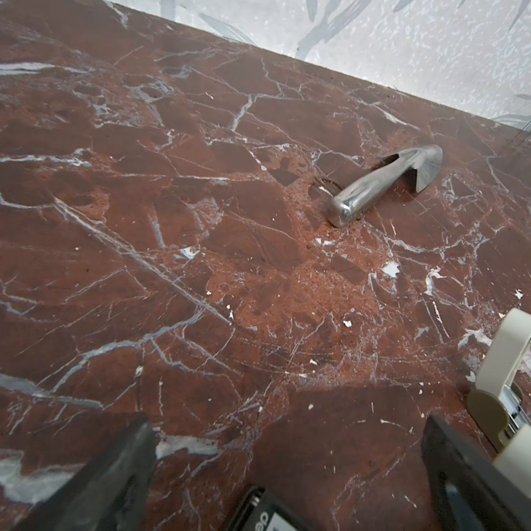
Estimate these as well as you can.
Question: If the camera pans left, will the shiny metal trowel at (383, 188) drift toward the middle of the frame?
Answer: No

Question: Would a block dropped immediately to the image-right of the cream stapler at (509, 390) crowd the space between the cream stapler at (509, 390) and the shiny metal trowel at (383, 188)?
Answer: No

Question: Swinging the camera right or left: which one points it more at the cream stapler at (509, 390)?
Answer: Right

